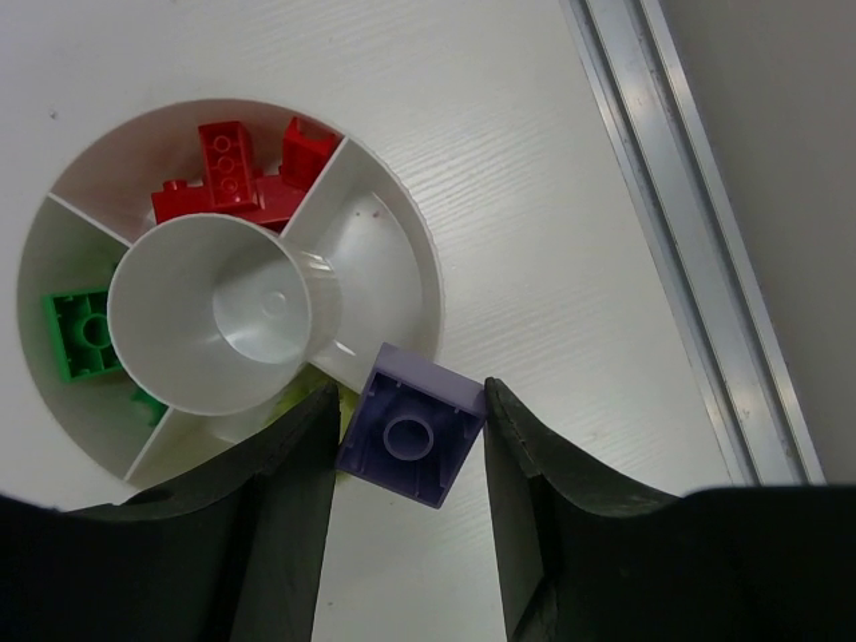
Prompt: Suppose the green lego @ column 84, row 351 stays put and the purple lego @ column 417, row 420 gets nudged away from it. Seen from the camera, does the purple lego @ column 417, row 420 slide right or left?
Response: right

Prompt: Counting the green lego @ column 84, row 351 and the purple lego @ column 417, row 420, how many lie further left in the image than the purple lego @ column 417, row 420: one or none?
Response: one

